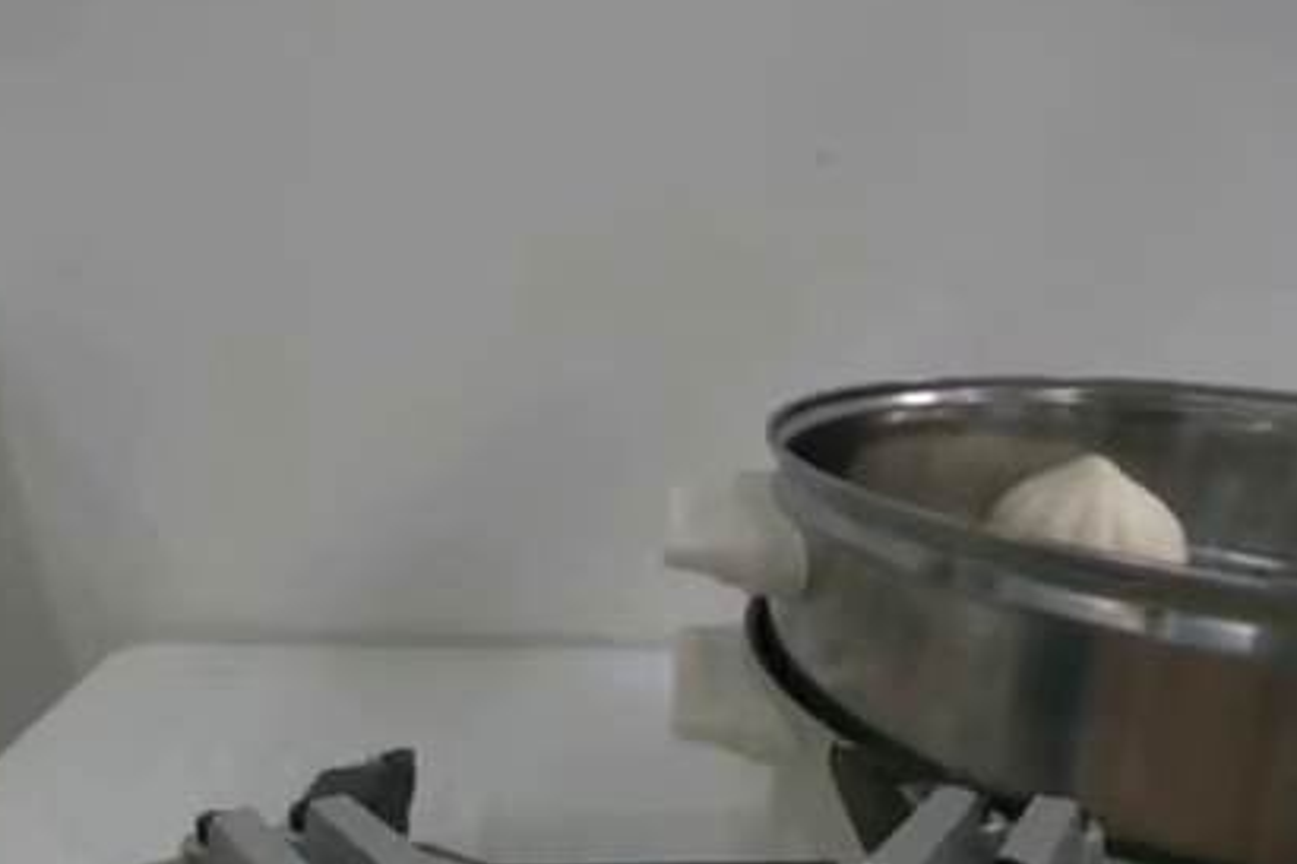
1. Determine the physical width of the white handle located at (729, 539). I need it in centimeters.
4.2 cm or so.
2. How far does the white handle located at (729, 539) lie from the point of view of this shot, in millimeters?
I'd say 329 mm.
